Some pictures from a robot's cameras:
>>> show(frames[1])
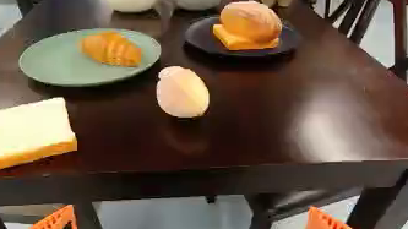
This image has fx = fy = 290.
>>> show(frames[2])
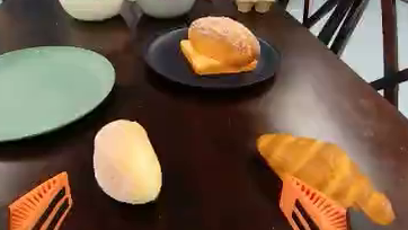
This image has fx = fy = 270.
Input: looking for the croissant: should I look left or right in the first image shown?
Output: left
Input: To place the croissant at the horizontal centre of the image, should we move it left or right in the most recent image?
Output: left
